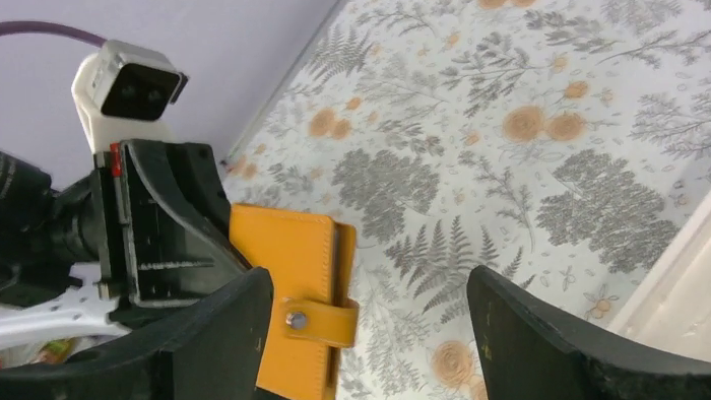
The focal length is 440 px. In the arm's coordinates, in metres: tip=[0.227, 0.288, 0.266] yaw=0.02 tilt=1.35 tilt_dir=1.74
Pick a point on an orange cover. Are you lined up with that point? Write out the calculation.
Orange cover: at (291, 242)
Going straight down, the gripper lands at: (559, 357)
Error right in the picture ≈ -0.075 m
Error up in the picture ≈ 0.042 m
Picture right, in the arm's axes = (cos(yaw), sin(yaw)) = (cos(0.02), sin(0.02)) = (1.000, 0.020)
Picture up, in the arm's axes = (-sin(yaw), cos(yaw)) = (-0.020, 1.000)
Move = error right × picture right + error up × picture up = -0.075 × (1.000, 0.020) + 0.042 × (-0.020, 1.000) = (-0.076, 0.041) m
New position = tip + move = (0.227, 0.288) + (-0.076, 0.041) = (0.151, 0.329) m
Length of the move = √((-0.076)² + 0.041²) = 0.086 m
Lined up (within 0.02 m)? 0.086 ≥ 0.02, so no
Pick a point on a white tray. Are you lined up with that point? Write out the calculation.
White tray: at (710, 310)
Going straight down, the gripper lands at: (559, 357)
Error right in the picture ≈ 0.103 m
Error up in the picture ≈ 0.023 m
Picture right, in the arm's axes = (cos(yaw), sin(yaw)) = (cos(0.02), sin(0.02)) = (1.000, 0.020)
Picture up, in the arm's axes = (-sin(yaw), cos(yaw)) = (-0.020, 1.000)
Move = error right × picture right + error up × picture up = 0.103 × (1.000, 0.020) + 0.023 × (-0.020, 1.000) = (0.103, 0.025) m
New position = tip + move = (0.227, 0.288) + (0.103, 0.025) = (0.330, 0.313) m
Length of the move = √(0.103² + 0.025²) = 0.106 m
Lined up (within 0.02 m)? 0.106 ≥ 0.02, so no
